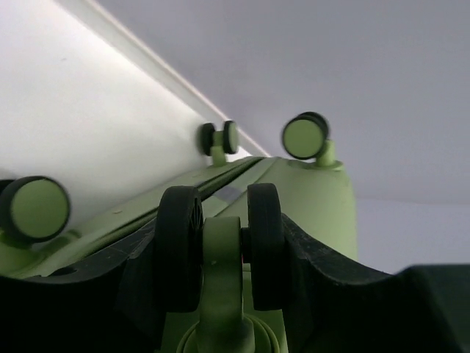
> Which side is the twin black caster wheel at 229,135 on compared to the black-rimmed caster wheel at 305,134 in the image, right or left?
Left
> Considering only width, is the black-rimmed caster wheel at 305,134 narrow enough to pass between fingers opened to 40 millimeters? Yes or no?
No
